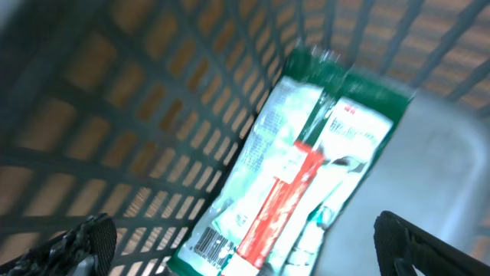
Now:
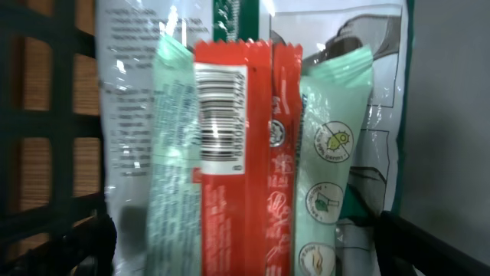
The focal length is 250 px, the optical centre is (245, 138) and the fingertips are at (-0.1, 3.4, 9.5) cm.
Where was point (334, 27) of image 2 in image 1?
[341, 155]
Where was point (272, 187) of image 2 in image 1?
[297, 191]
